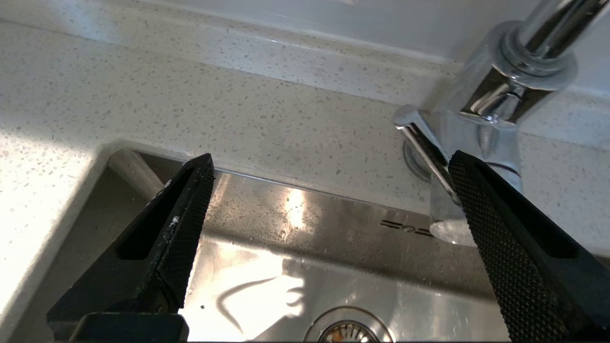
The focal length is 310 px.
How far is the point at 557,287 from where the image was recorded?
0.208 feet

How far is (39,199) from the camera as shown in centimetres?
22.1

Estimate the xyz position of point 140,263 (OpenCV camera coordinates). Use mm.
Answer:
(-38, 21, 71)

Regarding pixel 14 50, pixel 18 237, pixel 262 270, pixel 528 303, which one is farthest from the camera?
pixel 262 270

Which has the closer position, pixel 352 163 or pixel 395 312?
pixel 352 163

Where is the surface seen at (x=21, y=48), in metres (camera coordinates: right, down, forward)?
(-0.261, -0.114, 0.291)

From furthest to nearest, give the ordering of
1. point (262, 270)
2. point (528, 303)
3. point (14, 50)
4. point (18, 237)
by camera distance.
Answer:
point (262, 270) > point (14, 50) > point (18, 237) > point (528, 303)

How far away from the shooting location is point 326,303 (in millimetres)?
382

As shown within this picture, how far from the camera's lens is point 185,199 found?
3.61 inches

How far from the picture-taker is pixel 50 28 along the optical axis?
11.90 inches

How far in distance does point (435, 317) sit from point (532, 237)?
358 millimetres

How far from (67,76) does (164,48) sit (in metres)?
0.086

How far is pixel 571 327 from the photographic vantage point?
60 mm

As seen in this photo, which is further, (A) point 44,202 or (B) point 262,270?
(B) point 262,270

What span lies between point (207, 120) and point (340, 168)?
121 millimetres

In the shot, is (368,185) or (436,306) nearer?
(368,185)

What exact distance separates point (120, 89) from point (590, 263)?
0.322m

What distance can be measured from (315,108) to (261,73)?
65 mm

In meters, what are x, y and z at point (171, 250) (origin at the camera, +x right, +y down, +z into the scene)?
(-0.034, 0.020, 0.079)

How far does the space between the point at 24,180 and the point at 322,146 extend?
0.224 metres

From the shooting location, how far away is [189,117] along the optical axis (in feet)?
0.883

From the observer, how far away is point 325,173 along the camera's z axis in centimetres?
25.4

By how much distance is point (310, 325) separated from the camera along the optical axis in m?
0.376
